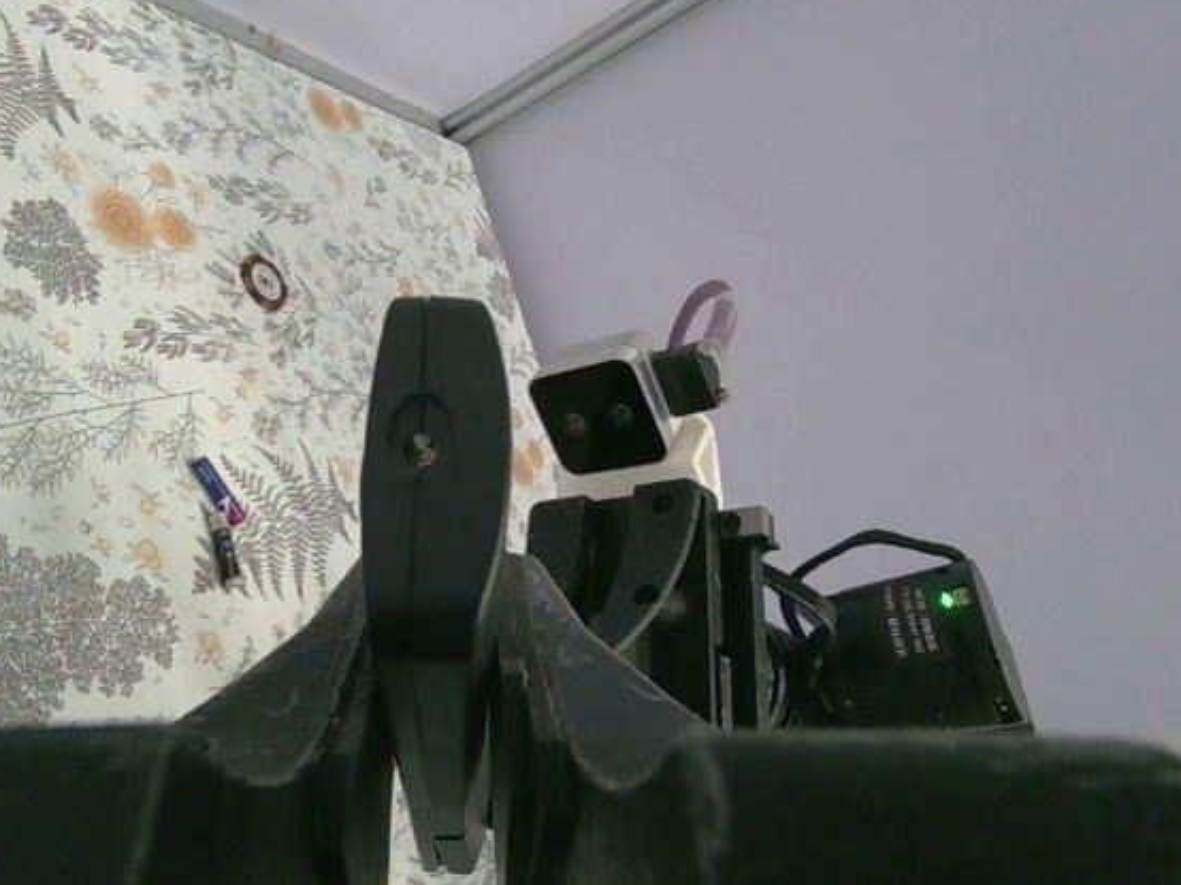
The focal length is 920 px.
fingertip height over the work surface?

30 cm.

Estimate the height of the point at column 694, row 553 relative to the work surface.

30 cm.

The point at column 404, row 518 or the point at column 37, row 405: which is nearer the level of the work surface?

The point at column 37, row 405.

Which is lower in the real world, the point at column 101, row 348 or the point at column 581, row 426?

The point at column 101, row 348.

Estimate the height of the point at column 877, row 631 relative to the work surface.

32 cm.

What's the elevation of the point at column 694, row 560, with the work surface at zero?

29 cm.

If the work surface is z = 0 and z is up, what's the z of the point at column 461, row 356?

34 cm.

